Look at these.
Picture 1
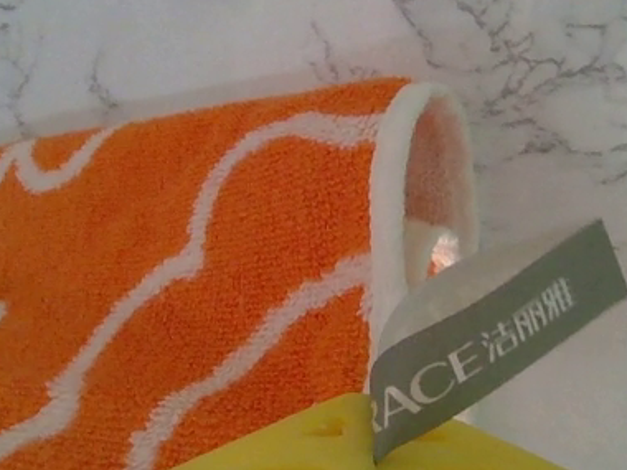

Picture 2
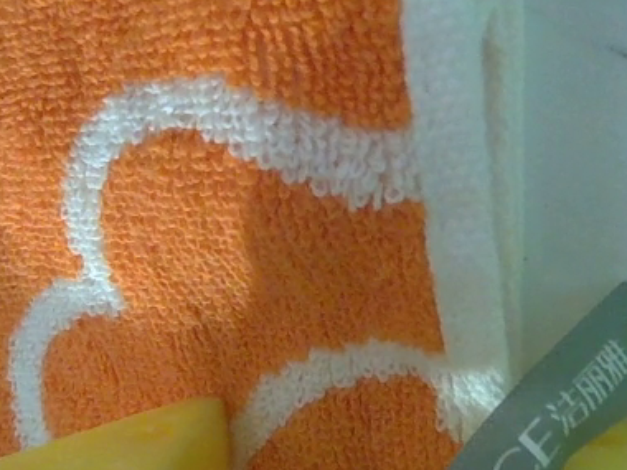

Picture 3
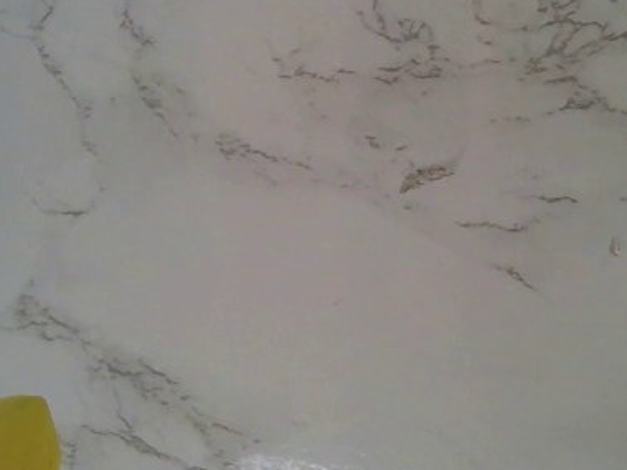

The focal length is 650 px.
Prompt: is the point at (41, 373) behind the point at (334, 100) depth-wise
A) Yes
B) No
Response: A)

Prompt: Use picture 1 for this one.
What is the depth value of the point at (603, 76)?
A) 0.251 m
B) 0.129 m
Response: B)

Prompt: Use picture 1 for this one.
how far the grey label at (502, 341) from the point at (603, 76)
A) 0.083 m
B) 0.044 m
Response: A)

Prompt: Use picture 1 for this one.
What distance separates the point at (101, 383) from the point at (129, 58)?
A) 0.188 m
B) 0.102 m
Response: B)

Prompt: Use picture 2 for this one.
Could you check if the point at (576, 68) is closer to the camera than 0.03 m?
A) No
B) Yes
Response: A)

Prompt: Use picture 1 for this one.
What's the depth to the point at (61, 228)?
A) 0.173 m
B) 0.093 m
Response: A)

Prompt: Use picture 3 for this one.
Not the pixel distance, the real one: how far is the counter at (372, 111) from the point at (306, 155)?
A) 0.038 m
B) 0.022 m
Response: B)

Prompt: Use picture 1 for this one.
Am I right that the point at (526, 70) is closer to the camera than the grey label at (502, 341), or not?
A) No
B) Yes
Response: A)

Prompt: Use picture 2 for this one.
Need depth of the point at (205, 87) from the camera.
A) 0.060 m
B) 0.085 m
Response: B)

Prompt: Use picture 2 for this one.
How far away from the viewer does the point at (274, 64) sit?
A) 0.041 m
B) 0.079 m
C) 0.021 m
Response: B)

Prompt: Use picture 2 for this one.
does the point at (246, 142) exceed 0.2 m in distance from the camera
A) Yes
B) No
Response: B)

